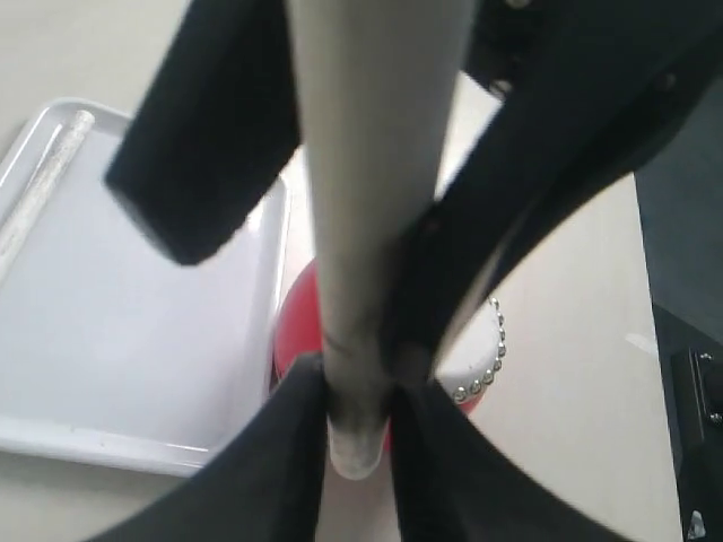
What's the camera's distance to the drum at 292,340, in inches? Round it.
13 inches
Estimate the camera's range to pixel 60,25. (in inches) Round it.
19 inches
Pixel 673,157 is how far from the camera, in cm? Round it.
295 centimetres
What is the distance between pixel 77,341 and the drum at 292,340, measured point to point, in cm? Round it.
13 centimetres
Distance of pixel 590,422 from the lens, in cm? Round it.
48 centimetres
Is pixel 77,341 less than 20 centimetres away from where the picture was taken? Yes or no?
no
